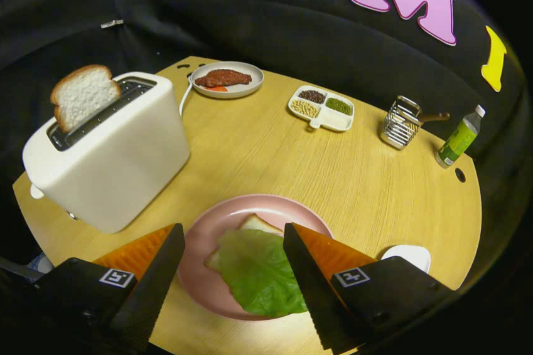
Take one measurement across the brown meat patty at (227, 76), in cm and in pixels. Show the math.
Actual span: about 15.2 cm
Opposite edges: (194, 80), (249, 74)
Span in the image = sqrt((249 - 194)^2 + (80 - 74)^2) = 55 px
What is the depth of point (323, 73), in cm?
55.7
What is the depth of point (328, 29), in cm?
44.3
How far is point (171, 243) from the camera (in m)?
0.11
